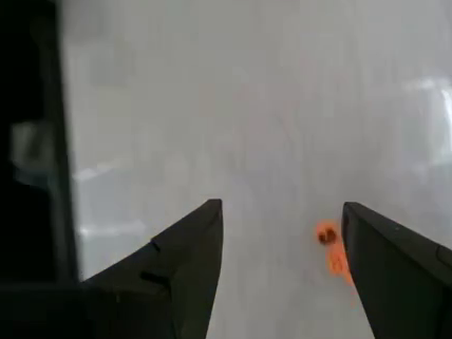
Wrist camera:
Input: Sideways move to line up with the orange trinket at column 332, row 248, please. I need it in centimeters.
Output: Right 2.9 cm
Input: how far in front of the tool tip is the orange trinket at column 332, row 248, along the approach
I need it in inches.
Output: Approximately 1.7 in
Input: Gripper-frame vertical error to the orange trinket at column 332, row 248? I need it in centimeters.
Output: Down 4.3 cm
